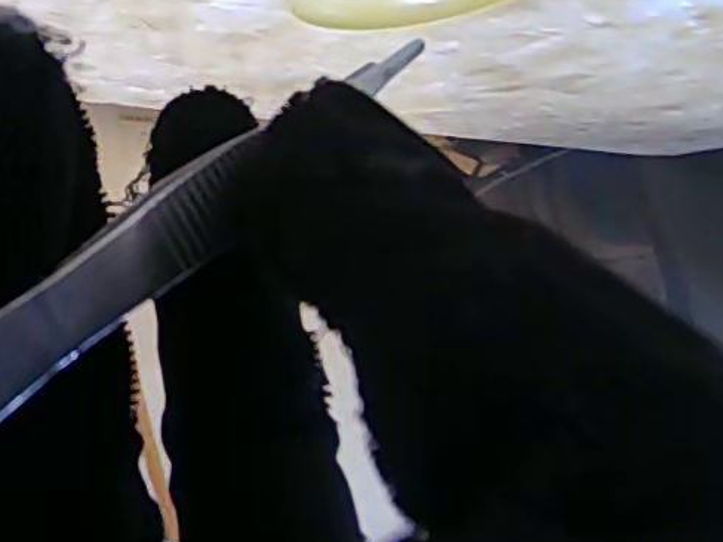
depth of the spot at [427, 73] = 0.562 m
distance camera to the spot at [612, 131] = 0.887 m
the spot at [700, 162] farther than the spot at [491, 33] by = 0.532 m
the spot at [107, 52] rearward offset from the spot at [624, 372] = 0.341 m
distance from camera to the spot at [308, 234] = 0.093 m
